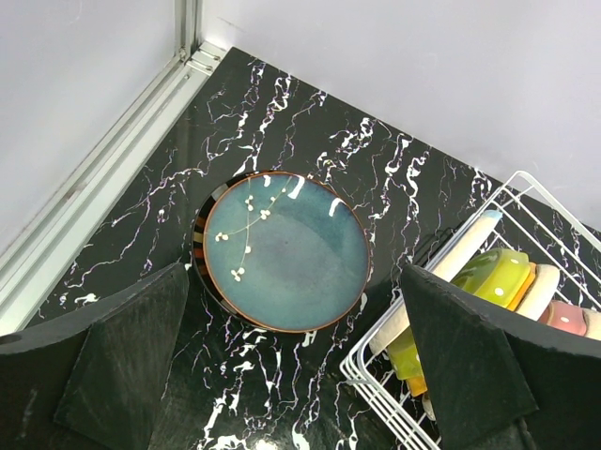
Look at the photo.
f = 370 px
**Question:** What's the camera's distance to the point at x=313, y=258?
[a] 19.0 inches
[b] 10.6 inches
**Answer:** a

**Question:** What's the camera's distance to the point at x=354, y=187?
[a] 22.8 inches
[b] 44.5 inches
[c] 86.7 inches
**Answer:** a

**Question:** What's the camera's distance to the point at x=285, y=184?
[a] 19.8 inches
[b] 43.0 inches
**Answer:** a

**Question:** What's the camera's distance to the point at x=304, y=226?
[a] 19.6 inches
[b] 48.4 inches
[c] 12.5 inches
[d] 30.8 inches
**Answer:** a

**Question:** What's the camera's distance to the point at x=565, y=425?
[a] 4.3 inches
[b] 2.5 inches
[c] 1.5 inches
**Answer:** b

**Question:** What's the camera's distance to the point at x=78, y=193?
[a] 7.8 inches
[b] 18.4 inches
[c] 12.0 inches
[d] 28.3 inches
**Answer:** b

